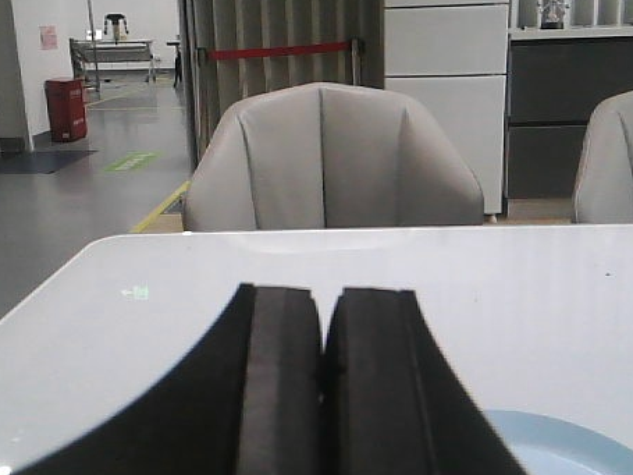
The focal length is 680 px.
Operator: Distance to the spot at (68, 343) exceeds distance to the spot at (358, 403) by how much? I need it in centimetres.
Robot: 54.3 centimetres.
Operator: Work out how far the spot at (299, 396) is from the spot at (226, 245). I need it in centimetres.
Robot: 79.2 centimetres.
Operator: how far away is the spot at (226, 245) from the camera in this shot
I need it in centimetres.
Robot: 87.2 centimetres.
